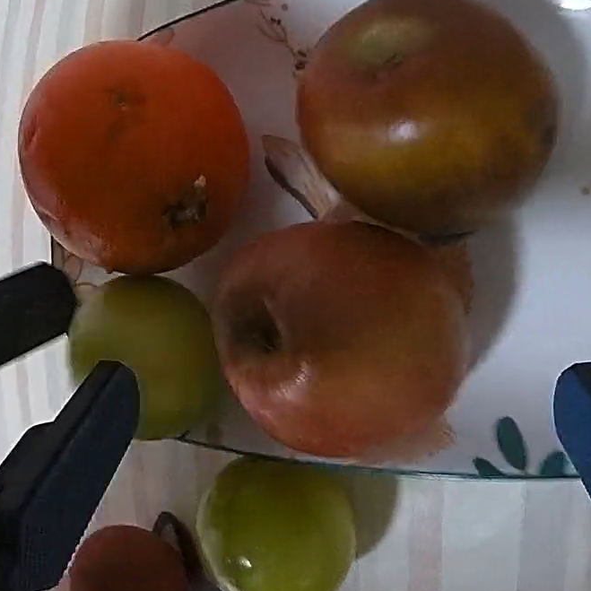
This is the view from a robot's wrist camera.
open gripper how much for the dark red-green apple at x=425, y=107? A rough figure will do. Write numbers in words.

two inches

Say which is nearer to the lens: the green apple at x=146, y=354 or the dark red-green apple at x=425, y=107.

the dark red-green apple

Does the red apple at x=338, y=337 fit in 5 inches of space side to side? Yes or no?

yes

dist the brown fruit at x=129, y=577 to the red apple at x=338, y=337? A rough figure will do. Write numbers in words.

six inches

